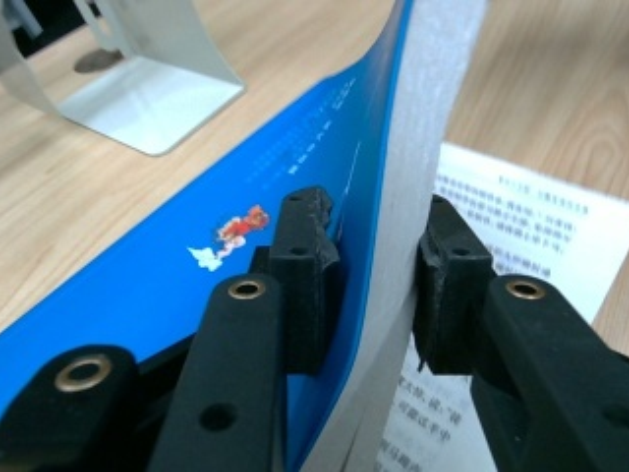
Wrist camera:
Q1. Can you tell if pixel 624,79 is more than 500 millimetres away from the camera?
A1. Nope

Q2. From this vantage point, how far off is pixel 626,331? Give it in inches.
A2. 6.0 inches

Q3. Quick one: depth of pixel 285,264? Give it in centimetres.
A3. 8.2 centimetres

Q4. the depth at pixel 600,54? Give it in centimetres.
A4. 27.1 centimetres

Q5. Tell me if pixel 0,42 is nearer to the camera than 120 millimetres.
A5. Nope

